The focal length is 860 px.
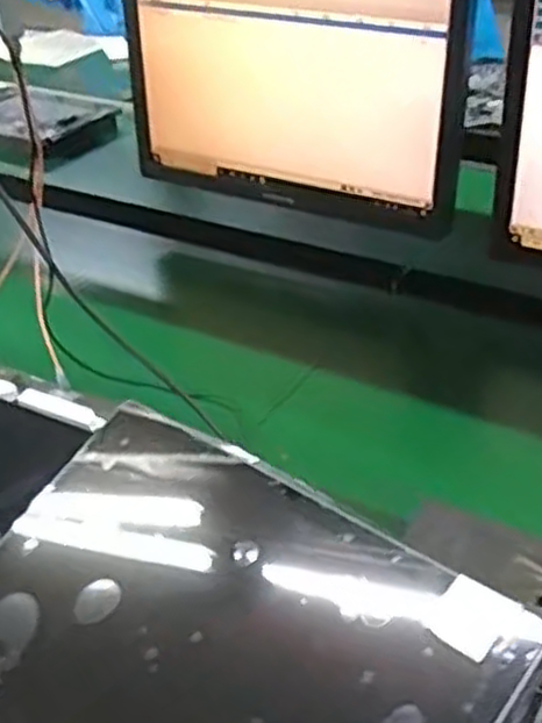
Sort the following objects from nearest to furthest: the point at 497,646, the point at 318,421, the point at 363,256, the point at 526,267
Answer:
the point at 497,646 → the point at 318,421 → the point at 526,267 → the point at 363,256

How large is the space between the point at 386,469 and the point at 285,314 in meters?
0.351

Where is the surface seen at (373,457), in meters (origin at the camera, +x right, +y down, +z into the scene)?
(0.076, 0.071, 0.634)

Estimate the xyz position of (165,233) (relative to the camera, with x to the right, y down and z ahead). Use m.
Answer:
(-0.119, -0.145, 0.965)

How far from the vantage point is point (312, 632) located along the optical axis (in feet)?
1.017

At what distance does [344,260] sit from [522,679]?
25.80 inches

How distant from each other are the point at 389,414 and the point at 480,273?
8.61 inches

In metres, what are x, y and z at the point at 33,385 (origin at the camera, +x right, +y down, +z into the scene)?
(-0.188, 0.019, 0.676)

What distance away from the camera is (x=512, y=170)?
2.412 ft

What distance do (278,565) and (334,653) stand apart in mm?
45

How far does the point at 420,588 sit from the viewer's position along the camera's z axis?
0.306 m

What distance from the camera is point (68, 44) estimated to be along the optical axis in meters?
1.701

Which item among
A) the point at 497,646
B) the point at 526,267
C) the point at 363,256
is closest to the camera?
the point at 497,646

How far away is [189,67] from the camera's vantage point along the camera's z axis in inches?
34.89

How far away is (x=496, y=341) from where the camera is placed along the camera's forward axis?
85.3cm

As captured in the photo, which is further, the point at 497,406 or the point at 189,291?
the point at 189,291

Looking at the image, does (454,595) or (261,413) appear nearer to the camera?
(454,595)

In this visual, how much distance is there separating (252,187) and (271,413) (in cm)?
30.1

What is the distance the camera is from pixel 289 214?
900 millimetres

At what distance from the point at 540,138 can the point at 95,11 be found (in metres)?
1.293

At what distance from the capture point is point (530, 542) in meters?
0.542

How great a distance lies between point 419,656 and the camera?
11.36 inches

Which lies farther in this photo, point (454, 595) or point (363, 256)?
point (363, 256)
